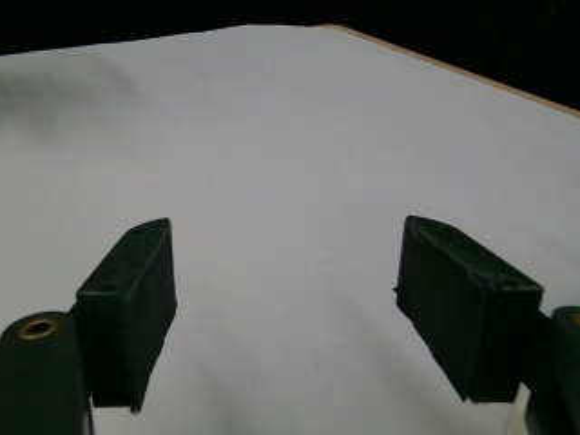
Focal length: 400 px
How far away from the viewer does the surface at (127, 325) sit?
6.5 centimetres
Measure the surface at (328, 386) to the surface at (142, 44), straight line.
47.9 centimetres
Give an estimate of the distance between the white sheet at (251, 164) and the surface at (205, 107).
10.3 centimetres
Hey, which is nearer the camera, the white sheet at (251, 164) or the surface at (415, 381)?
the surface at (415, 381)
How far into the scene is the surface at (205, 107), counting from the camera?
35.4 centimetres
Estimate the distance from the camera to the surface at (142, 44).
48.5 centimetres
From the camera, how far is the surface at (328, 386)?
16.2 centimetres
